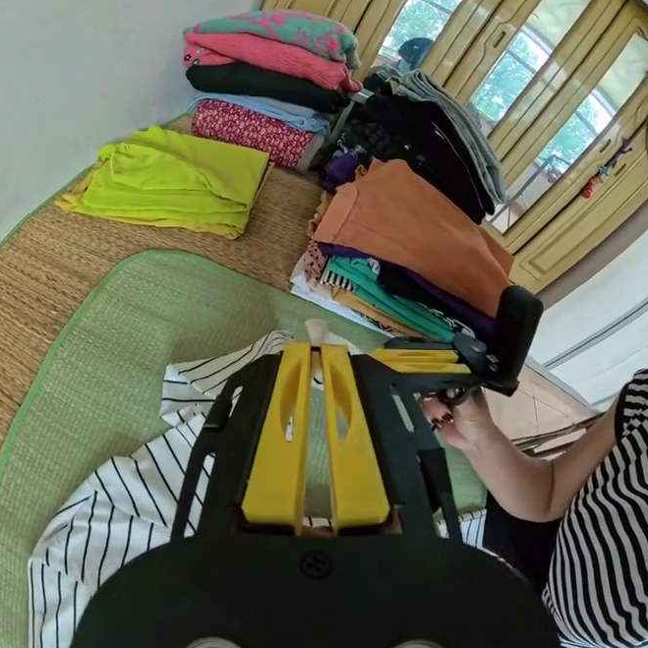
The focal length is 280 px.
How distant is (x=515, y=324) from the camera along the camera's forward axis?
218 mm

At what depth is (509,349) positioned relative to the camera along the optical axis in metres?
0.226

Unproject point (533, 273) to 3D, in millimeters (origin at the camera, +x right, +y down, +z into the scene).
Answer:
(962, -257, 1056)

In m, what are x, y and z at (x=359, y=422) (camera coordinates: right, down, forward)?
(0.011, 0.030, 0.082)

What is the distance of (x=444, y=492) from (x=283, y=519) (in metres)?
0.044

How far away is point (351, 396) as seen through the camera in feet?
0.300

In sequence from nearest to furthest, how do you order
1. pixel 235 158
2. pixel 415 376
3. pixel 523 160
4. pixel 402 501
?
pixel 402 501, pixel 415 376, pixel 235 158, pixel 523 160

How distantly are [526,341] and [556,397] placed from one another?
1952mm

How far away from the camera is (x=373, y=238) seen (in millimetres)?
323

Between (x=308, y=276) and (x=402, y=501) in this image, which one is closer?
(x=402, y=501)

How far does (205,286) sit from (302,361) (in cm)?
27.5

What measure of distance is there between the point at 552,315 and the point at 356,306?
1.360m

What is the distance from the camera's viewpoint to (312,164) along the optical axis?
54.4 cm

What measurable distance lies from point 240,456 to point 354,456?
0.106ft

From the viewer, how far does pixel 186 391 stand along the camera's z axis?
0.836ft

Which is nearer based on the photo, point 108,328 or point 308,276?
point 108,328

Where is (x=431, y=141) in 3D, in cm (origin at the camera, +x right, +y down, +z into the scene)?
(20.7, -36.2, 45.6)

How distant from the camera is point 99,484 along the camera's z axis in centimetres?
16.9

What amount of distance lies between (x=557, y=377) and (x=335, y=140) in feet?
6.542

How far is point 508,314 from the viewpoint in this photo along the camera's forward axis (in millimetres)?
225

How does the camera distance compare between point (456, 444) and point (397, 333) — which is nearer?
point (456, 444)

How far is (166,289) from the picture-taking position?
312 millimetres

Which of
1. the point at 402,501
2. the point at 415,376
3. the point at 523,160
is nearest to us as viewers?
the point at 402,501
